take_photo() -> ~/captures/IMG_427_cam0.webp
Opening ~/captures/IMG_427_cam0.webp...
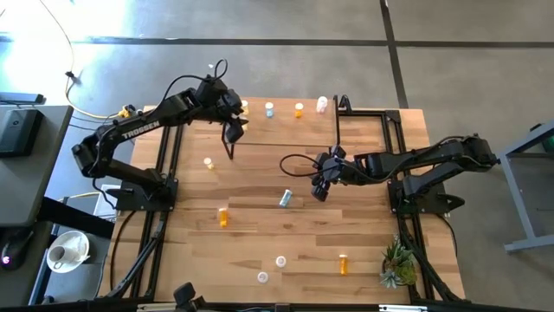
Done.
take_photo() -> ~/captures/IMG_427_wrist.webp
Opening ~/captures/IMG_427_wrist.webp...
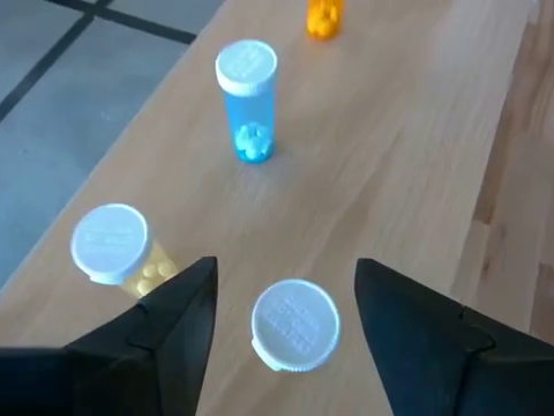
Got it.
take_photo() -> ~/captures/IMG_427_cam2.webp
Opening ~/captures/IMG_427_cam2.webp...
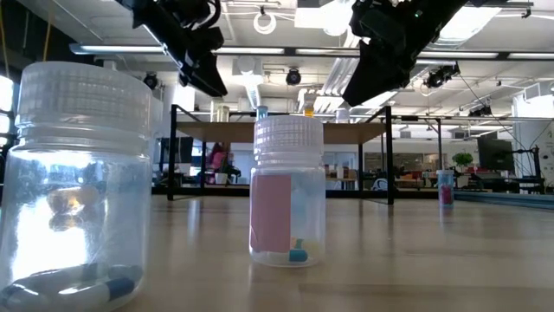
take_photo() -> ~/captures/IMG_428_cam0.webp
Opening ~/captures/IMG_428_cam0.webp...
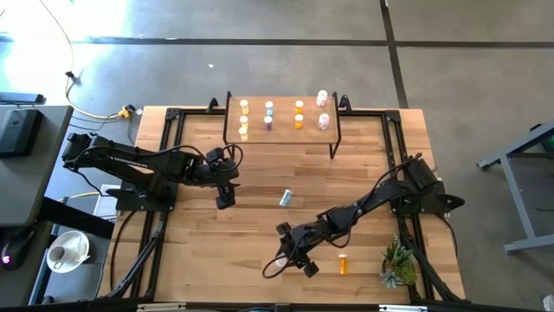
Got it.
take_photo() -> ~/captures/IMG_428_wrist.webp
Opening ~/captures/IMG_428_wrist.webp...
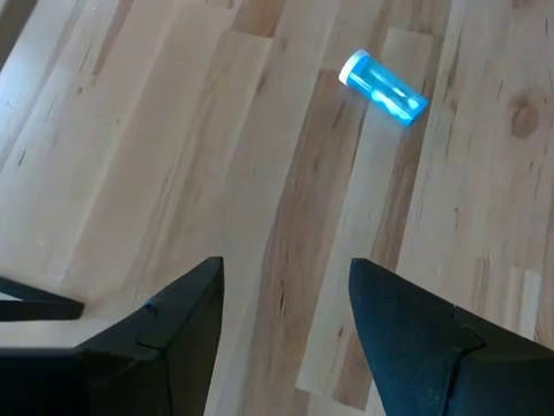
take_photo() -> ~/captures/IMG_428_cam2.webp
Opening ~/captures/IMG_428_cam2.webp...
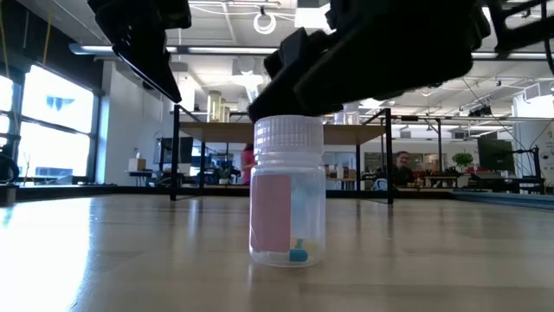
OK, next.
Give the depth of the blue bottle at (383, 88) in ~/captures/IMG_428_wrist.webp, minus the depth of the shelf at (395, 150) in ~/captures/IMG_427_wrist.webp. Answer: 2.4 in.
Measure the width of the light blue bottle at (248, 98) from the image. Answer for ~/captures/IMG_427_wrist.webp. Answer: 0.9 in.
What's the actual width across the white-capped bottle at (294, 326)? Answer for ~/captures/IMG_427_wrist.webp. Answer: 1.1 in.
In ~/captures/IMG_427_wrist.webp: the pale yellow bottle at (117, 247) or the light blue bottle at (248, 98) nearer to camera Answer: The pale yellow bottle.
